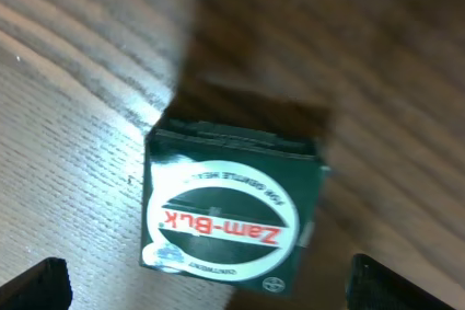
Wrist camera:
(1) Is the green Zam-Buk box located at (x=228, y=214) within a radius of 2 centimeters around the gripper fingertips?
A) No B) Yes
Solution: A
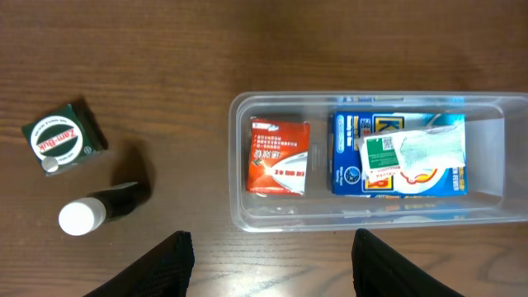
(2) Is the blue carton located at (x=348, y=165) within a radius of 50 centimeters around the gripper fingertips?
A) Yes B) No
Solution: A
